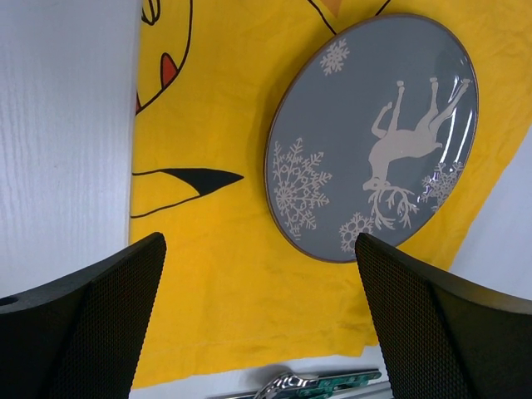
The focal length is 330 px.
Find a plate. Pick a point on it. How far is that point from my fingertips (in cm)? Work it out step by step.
Where the fingertips would meet: pixel (259, 241), depth ≈ 14.9 cm
Plate: pixel (371, 132), depth ≈ 27.9 cm
Forward = object depth − fingertip depth = 27.9 − 14.9 = 13.0 cm
Right of the fingertips ≈ 9.3 cm
Down from the fingertips ≈ -7.7 cm
Total distance = √(forward² + right² + down²) = √(13.0² + 9.3² + (-7.7)²) = 17.7 cm
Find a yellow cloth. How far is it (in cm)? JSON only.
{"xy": [243, 301], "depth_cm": 31.1}
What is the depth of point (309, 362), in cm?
39.6
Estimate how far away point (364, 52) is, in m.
0.239
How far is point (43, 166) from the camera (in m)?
0.206
